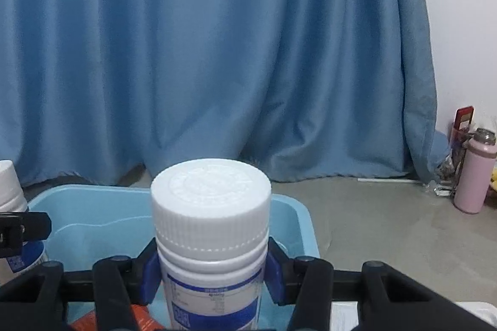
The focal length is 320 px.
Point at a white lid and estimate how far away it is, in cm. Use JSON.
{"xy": [209, 205], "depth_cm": 9.4}
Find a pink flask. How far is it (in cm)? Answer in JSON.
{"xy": [481, 148], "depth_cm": 50.6}
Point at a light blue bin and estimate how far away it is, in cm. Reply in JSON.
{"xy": [98, 222], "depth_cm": 37.8}
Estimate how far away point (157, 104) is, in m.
0.805
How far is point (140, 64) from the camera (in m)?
0.793
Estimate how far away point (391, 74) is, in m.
0.644
